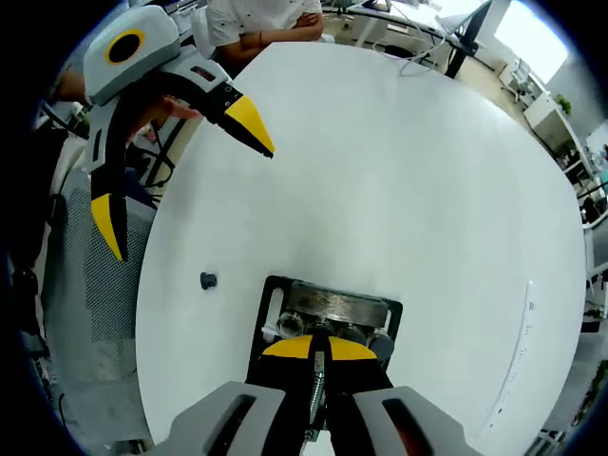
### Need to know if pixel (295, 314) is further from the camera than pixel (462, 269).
Nope.

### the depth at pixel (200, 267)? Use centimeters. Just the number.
19.4

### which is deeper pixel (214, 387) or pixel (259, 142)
pixel (214, 387)

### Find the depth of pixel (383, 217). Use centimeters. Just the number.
20.2

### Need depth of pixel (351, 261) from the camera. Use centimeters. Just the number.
19.2

